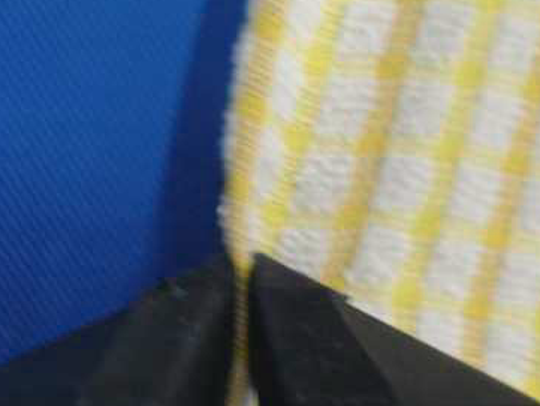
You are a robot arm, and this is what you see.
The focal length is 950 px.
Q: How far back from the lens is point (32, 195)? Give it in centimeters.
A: 16.0 cm
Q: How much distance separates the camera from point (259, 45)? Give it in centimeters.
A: 15.4 cm
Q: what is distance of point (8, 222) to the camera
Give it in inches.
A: 6.3 in
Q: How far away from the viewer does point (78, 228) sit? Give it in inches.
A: 6.3 in
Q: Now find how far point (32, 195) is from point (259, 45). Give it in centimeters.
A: 4.6 cm
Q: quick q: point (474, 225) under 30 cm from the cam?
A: yes
